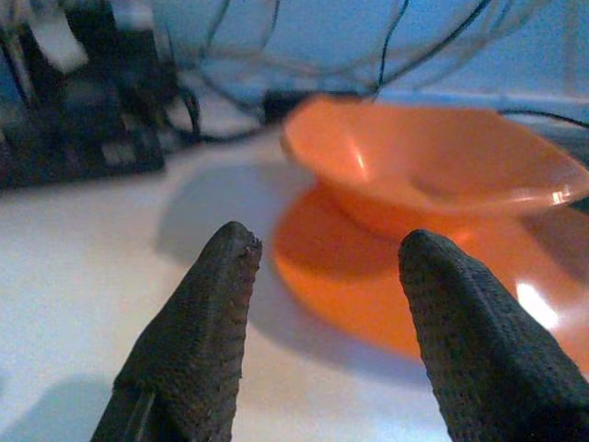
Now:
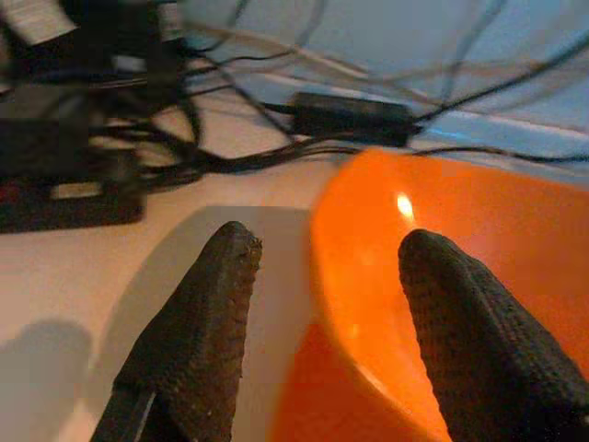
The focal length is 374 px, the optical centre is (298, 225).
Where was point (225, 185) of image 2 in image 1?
[218, 155]
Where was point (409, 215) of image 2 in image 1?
[348, 141]
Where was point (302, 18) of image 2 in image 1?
[262, 32]
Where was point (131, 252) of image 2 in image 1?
[158, 195]
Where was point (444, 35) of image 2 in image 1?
[371, 31]
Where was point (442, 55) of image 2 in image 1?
[372, 47]
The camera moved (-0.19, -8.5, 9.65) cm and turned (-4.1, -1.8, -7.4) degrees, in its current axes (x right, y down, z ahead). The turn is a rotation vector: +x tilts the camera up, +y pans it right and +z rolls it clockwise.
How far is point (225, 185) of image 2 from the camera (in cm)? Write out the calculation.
In image 1: (218, 155)
Lens distortion: small
With the camera's turn undone = (218, 155) rotated by (4.1, 1.8, 7.4) degrees = (240, 118)
Shift in y = 118 − 185 = -67 px
Pixels from centre = 118 − 225 = -107 px
Depth = (focal length × move down − pixels from centre × move ahead) / shift = (374 × (-8.5) − (-107) × 9.65) / (-67) = (-3179 − (-1032.55)) / (-67) = -2146.45 / (-67) = 32.0 cm
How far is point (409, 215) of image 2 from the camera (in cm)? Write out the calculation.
In image 1: (348, 141)
Lens distortion: small
With the camera's turn undone = (348, 141) rotated by (4.1, 1.8, 7.4) degrees = (373, 120)
Shift in y = 120 − 215 = -95 px
Pixels from centre = 120 − 225 = -105 px
Depth = (focal length × move down − pixels from centre × move ahead) / shift = (374 × (-8.5) − (-105) × 9.65) / (-95) = (-3179 − (-1013.25)) / (-95) = -2165.75 / (-95) = 22.8 cm
